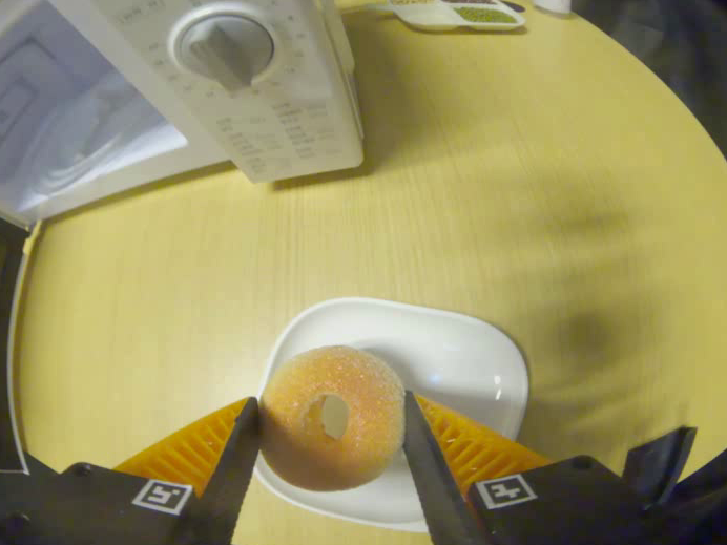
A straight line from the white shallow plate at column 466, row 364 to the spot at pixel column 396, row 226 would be 10 cm long.
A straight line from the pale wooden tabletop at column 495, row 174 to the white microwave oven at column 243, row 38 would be 17 cm long.
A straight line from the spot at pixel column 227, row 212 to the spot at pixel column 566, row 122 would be 28 cm long.
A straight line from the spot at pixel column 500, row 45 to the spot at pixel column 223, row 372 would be 41 cm long.
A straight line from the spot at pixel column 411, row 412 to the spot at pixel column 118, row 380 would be 23 cm long.
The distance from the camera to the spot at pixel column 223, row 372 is 19 cm.
